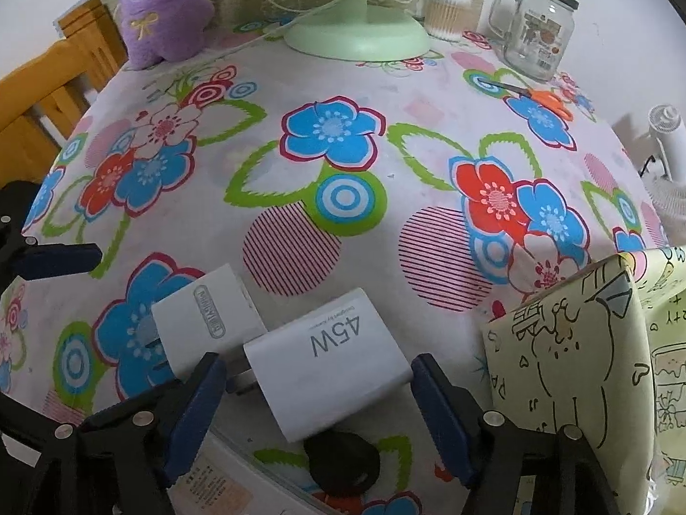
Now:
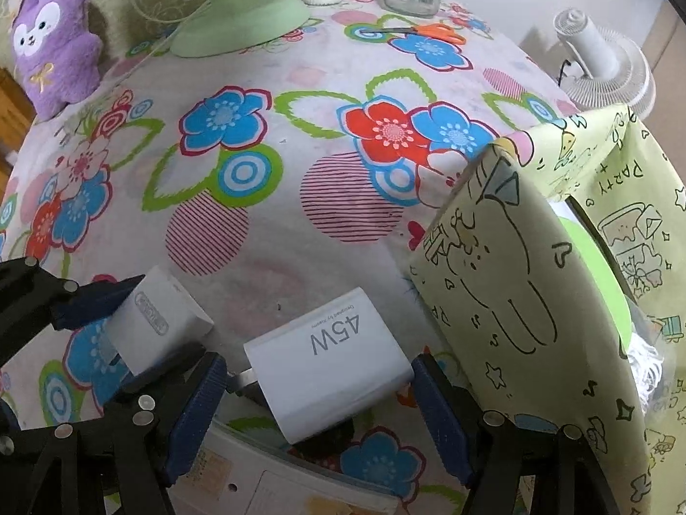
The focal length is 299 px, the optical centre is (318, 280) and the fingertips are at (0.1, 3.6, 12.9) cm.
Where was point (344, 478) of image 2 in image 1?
out of view
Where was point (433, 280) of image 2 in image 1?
[509, 352]
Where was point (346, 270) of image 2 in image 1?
[423, 332]
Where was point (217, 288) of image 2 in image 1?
[291, 312]
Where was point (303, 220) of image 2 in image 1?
[395, 270]
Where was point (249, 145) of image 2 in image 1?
[355, 168]
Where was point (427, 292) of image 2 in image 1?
[495, 360]
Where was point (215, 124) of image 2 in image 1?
[322, 134]
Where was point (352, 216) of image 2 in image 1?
[444, 279]
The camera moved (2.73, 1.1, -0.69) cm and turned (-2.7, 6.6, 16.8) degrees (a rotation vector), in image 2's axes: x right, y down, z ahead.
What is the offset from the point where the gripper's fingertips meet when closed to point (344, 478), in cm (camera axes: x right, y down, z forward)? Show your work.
In image 1: out of view, so can't triangulate
Depth ~ 11.4 cm
Right of the camera ~ 1.2 cm
Down from the camera ~ 9.0 cm
Offset = (right, down, depth) - fingertips = (1.2, 9.0, 11.4) - (0.1, 3.6, 12.9) = (1.1, 5.4, -1.5) cm
Between the fingers? no
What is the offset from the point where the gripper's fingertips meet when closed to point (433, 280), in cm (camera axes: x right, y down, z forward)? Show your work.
In image 1: (509, 352)
Lens distortion: too large to triangulate
Depth ~ 12.0 cm
Right of the camera ~ 4.9 cm
Down from the camera ~ 0.0 cm
Offset = (right, down, depth) - fingertips = (4.9, 0.0, 12.0) - (0.1, 3.6, 12.9) = (4.8, -3.6, -0.9) cm
Between the fingers? no
